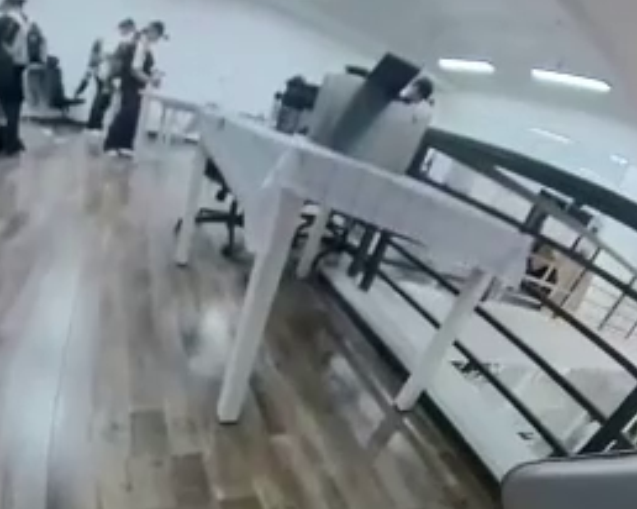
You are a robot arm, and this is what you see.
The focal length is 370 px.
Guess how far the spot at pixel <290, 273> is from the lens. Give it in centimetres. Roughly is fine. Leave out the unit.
219

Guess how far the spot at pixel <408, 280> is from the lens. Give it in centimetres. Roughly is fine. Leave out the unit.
266

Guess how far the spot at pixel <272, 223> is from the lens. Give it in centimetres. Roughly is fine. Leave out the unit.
76

